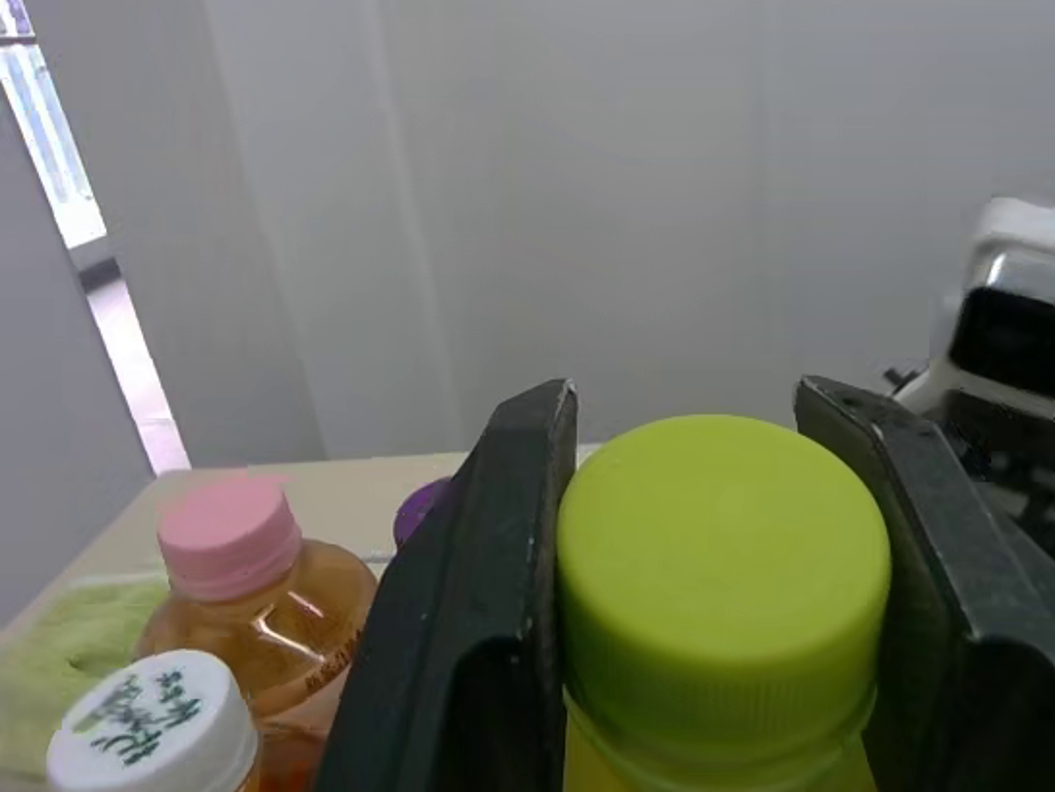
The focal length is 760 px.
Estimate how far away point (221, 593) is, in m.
0.189
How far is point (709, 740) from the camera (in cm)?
6.5
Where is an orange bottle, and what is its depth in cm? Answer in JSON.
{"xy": [268, 599], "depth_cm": 19.6}
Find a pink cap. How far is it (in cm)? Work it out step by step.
Pixel: (229, 539)
Endpoints: (211, 485), (247, 592)
Span in the image = √((247 - 211)² + (592 - 485)²) = 113 px
Actual span ≈ 2.9 cm
Depth = focal length × actual span / span in the image = 760 × 2.9 / 113 = 19.5 cm
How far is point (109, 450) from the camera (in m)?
0.847
